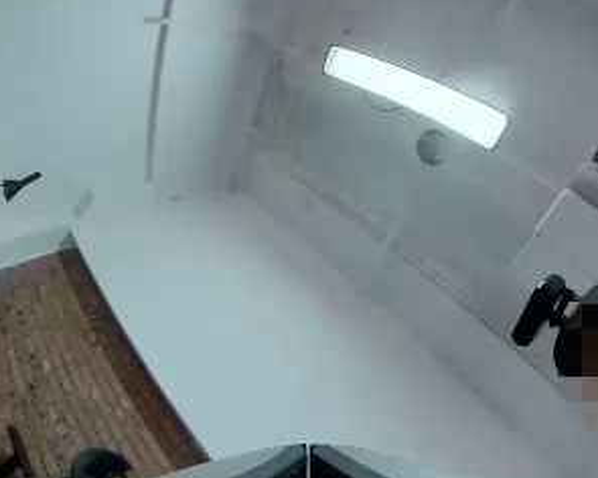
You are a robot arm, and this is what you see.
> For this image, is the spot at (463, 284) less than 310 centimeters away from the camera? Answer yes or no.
yes
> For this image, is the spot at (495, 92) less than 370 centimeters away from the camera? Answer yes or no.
yes
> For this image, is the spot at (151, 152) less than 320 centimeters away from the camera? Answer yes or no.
yes
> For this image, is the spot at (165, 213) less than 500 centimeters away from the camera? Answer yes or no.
yes
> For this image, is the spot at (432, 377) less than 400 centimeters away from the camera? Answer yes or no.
yes
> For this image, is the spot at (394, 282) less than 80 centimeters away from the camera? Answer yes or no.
no
